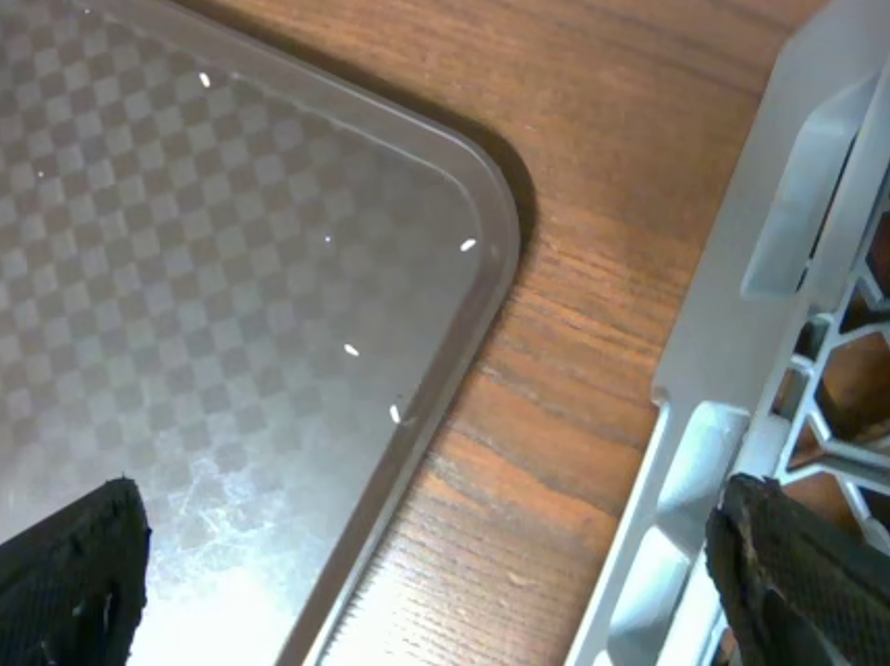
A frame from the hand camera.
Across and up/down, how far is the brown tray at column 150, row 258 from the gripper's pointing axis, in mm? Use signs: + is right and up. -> -118, -38
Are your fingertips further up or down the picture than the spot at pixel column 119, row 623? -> up
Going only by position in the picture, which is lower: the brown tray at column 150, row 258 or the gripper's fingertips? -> the gripper's fingertips
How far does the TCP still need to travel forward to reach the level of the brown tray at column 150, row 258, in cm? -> 19.9
